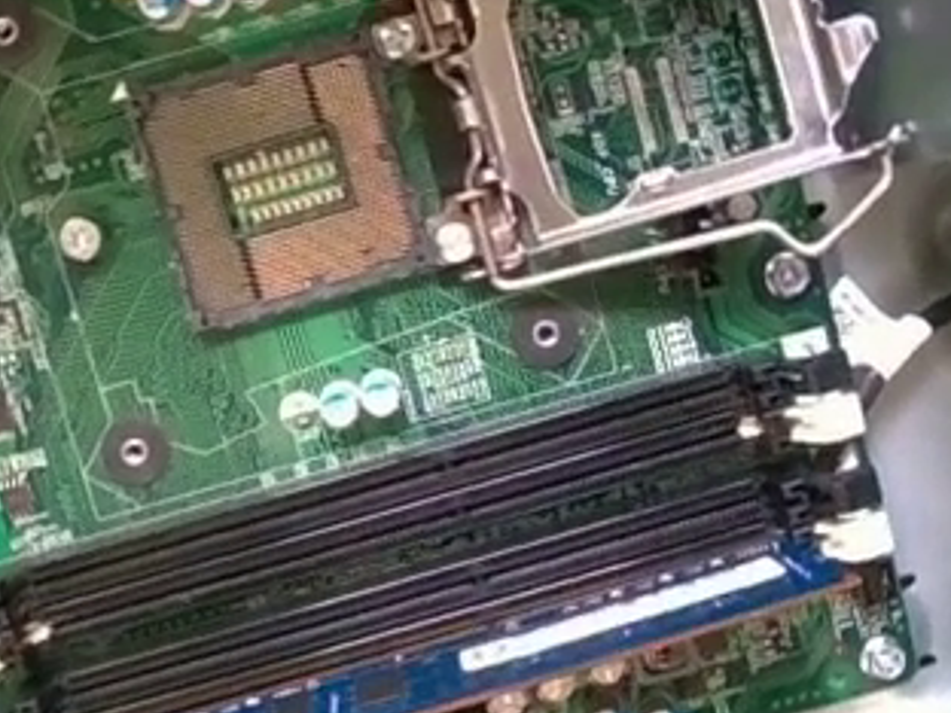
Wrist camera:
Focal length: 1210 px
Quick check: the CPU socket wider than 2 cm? Yes.
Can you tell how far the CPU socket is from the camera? 20.8 cm.
